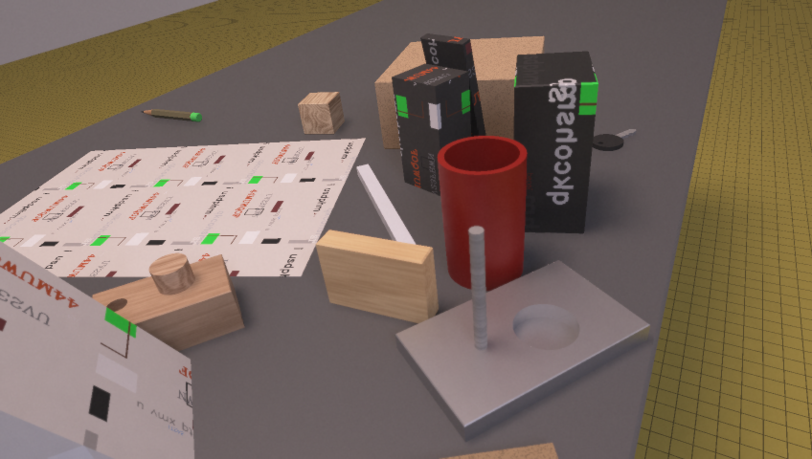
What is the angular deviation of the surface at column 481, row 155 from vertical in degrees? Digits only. 0
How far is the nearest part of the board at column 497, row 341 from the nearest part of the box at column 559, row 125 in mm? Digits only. 42
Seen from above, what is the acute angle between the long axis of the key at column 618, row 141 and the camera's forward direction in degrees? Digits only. 44
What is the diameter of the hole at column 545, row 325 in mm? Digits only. 32
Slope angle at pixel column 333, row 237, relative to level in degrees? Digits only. 0
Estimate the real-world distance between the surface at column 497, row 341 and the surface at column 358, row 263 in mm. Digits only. 81
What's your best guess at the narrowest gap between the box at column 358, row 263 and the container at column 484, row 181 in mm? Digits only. 23
